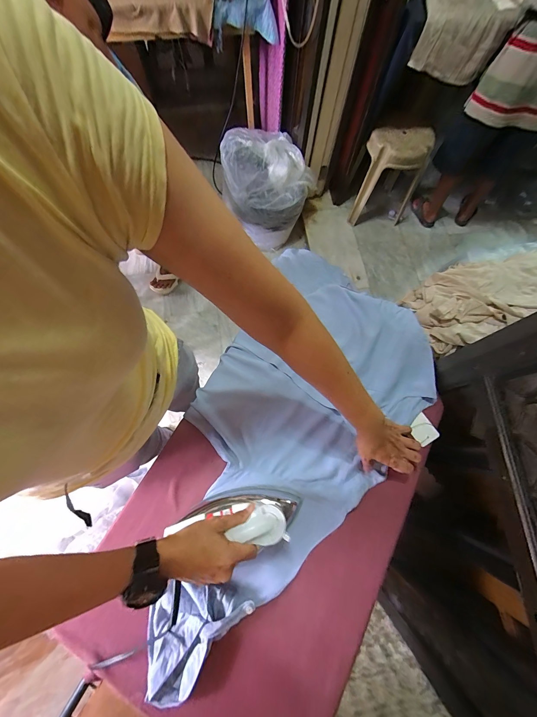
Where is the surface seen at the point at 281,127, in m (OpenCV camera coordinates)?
(0.072, -1.297, 1.507)

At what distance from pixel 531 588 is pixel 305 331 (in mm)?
479

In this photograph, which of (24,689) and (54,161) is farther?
(24,689)

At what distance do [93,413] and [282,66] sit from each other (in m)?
1.72

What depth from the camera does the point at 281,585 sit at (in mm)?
457

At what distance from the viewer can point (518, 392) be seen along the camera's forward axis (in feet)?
1.28

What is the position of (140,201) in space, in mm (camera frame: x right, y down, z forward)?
(-93, -114, 195)

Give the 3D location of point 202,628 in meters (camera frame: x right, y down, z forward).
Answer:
(-0.105, 0.425, 0.424)

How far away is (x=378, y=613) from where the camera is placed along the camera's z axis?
0.89m

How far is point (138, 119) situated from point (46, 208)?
8.4 centimetres

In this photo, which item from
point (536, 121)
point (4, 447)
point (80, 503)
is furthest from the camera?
point (536, 121)

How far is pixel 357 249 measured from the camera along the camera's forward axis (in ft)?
5.13

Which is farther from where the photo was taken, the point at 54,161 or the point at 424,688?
the point at 424,688

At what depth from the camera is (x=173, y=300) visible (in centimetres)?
151.1

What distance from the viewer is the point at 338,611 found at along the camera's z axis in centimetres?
45.7

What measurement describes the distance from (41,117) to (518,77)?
1.65 meters

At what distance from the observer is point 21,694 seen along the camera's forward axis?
0.58m

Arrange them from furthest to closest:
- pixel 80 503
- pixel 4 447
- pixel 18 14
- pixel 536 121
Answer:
pixel 536 121
pixel 80 503
pixel 4 447
pixel 18 14

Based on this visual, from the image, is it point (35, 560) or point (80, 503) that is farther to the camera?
point (80, 503)

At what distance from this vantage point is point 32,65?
0.467 ft

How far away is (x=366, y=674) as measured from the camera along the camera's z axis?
680 mm

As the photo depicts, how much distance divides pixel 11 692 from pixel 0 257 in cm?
97.8

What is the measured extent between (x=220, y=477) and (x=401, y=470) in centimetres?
33.3
